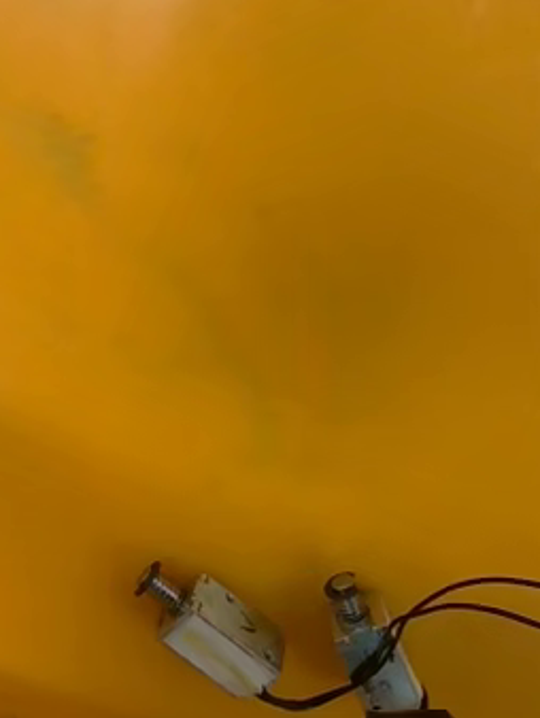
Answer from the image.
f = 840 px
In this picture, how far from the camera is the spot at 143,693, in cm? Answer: 16 cm.
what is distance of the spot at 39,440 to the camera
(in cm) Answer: 14 cm.
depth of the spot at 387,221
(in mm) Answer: 131 mm.
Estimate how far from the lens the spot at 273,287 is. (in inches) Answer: 5 in.
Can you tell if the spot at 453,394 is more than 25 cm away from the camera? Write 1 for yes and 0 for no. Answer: 0
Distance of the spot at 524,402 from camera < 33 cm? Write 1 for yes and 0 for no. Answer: 1
